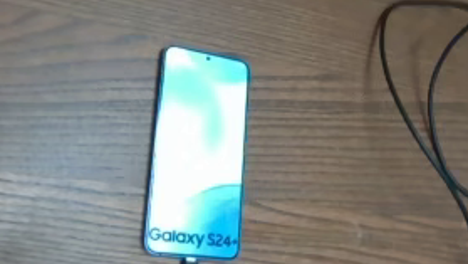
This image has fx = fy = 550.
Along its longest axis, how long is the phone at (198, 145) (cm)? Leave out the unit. 15.6
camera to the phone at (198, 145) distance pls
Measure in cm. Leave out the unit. 42.0
